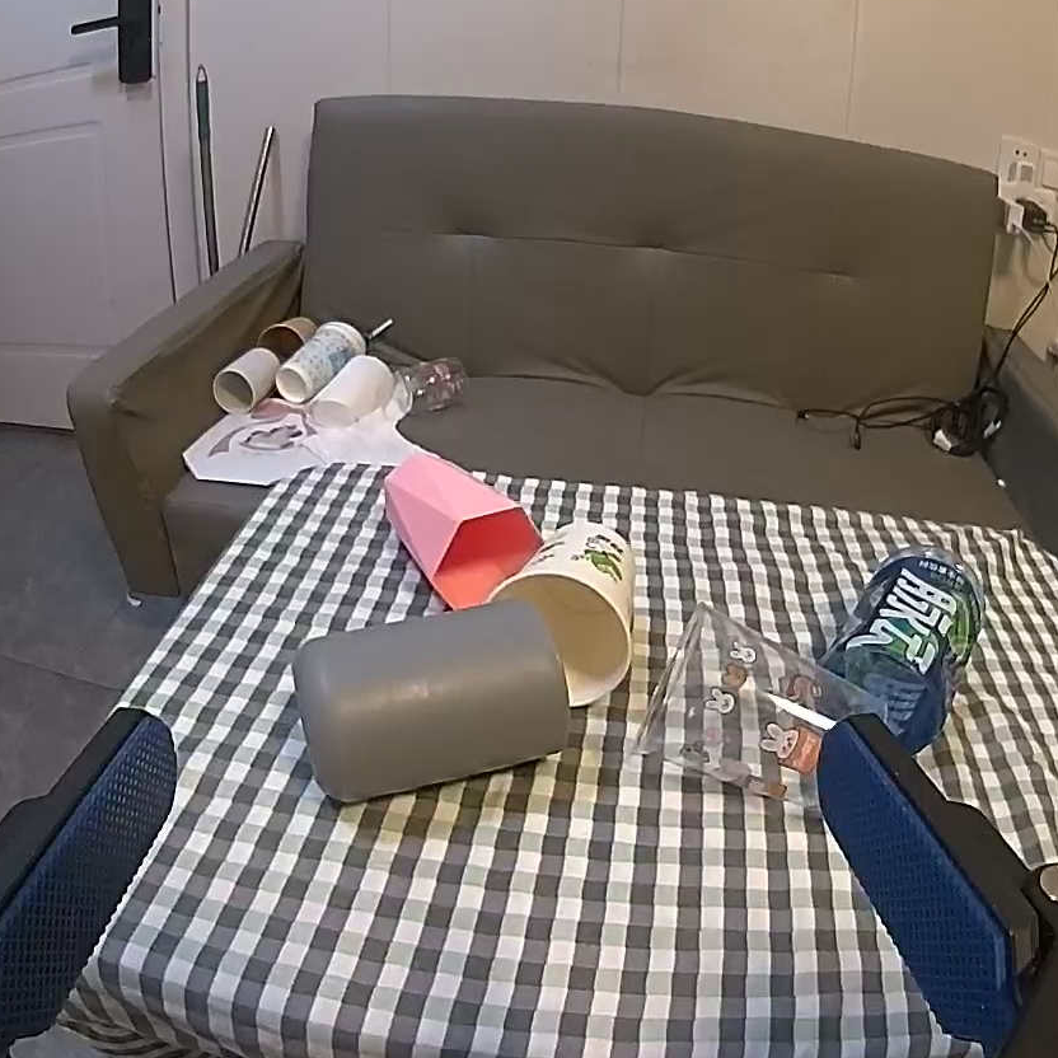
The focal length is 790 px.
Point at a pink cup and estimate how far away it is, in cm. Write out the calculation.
Pixel: (459, 527)
Edge pixels: (412, 557), (493, 488)
Apparent size = sqrt((493 - 412)**2 + (557 - 488)**2) = 106 px
Actual size ~ 5.7 cm
Distance from the camera = focal length * actual size / apparent size = 790 * 5.7 / 106 = 42.5 cm
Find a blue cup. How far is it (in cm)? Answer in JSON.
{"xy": [912, 628], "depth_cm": 32.0}
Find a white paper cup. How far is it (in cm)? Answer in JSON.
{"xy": [576, 612], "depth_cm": 35.0}
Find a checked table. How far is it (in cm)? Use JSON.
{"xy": [524, 895], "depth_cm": 27.6}
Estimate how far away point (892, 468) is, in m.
1.038
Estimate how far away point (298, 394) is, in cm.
111.9
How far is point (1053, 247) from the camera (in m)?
1.079
